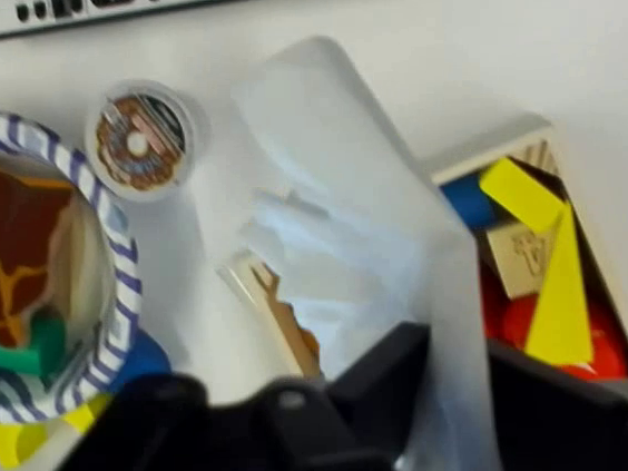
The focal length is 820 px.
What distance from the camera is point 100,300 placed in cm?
38.4

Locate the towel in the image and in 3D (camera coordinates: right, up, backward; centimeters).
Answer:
[406,257], at (1.8, -0.4, -16.1)

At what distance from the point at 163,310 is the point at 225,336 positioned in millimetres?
34

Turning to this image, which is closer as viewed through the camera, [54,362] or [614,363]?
[614,363]

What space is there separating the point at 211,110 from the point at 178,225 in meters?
0.057

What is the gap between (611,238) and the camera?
359mm

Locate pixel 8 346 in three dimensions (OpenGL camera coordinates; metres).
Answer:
(-0.140, -0.051, -0.366)

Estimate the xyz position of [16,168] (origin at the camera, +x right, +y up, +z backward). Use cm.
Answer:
(-13.9, 3.1, -37.7)

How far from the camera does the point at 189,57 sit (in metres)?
0.371

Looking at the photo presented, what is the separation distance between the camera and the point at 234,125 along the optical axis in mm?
375

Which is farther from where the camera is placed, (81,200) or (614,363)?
(81,200)

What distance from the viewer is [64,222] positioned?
37.3cm

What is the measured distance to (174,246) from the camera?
39.0 centimetres

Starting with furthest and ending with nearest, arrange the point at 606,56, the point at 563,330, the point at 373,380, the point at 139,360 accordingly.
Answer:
1. the point at 139,360
2. the point at 606,56
3. the point at 563,330
4. the point at 373,380

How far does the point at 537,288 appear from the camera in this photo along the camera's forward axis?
1.047 ft

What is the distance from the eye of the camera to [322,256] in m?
0.175

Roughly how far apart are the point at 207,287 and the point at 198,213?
37 millimetres

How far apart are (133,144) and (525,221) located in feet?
0.522
